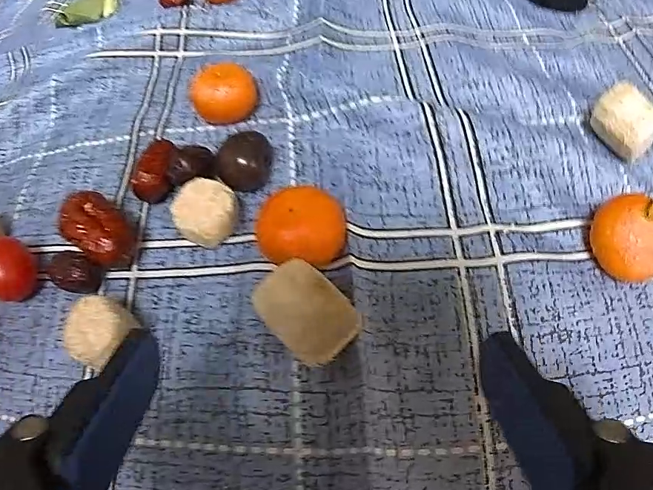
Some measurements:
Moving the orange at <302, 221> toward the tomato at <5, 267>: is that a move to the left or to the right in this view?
left
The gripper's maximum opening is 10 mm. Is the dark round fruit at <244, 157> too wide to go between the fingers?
yes
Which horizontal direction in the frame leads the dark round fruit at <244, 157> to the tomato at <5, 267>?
left
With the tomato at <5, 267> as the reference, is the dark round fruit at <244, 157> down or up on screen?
up
